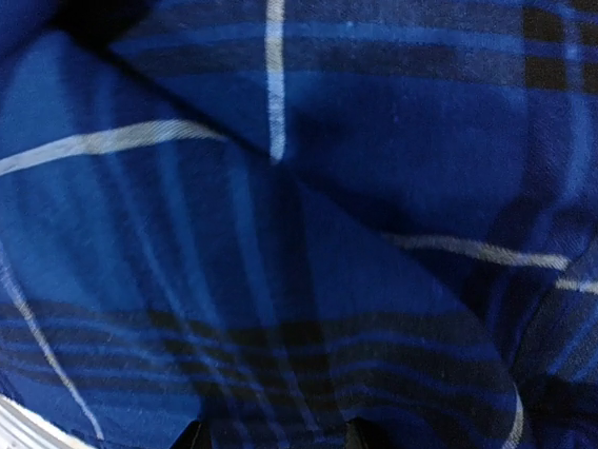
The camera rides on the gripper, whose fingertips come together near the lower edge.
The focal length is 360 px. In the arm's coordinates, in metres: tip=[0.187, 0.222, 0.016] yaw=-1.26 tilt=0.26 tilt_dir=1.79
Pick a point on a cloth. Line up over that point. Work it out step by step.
Cloth: at (276, 221)
Going straight down, the gripper lands at: (279, 434)
Offset right in the image ≈ -0.001 m
Offset up in the image ≈ 0.063 m
Image right, in the arm's axes = (cos(yaw), sin(yaw)) = (cos(-1.26), sin(-1.26)) = (0.306, -0.952)
Image up, in the arm's axes = (-sin(yaw), cos(yaw)) = (0.952, 0.306)
Move = offset right · image right + offset up · image up = -0.001 · (0.306, -0.952) + 0.063 · (0.952, 0.306) = (0.060, 0.020) m
New position = tip + move = (0.187, 0.222) + (0.060, 0.020) = (0.247, 0.242) m
Length of the move = √(0.060² + 0.020²) = 0.063 m
Lined up already (within 0.02 m)? 0.063 ≥ 0.02, so no
